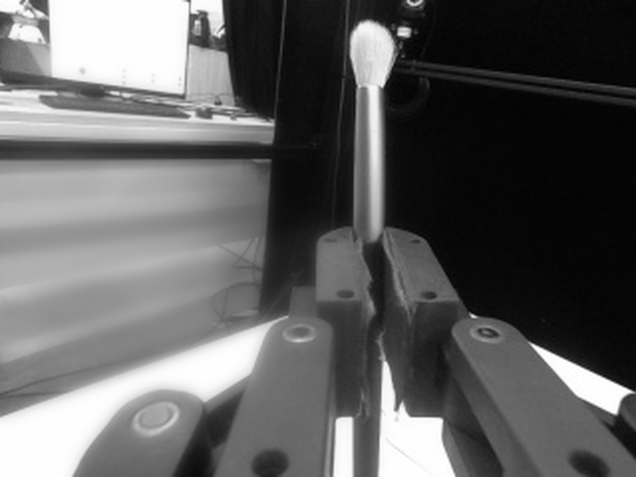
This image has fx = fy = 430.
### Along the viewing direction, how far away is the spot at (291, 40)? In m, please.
1.21

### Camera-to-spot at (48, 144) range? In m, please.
0.84

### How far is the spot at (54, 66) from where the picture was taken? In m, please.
1.38

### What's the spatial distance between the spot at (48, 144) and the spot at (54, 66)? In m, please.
0.72

